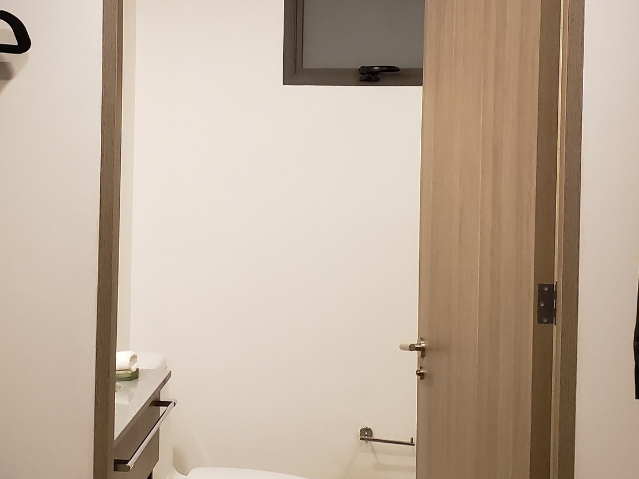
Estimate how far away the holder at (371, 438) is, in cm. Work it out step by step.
Edges: (358, 431), (415, 445)
Real span ≈ 20.3 cm
Apparent span = √((415 - 358)² + (445 - 431)²) = 59 px
Focal length ≈ 990 px
Depth = focal length × real span / apparent span = 990 × 20.3 / 59 = 340.6 cm
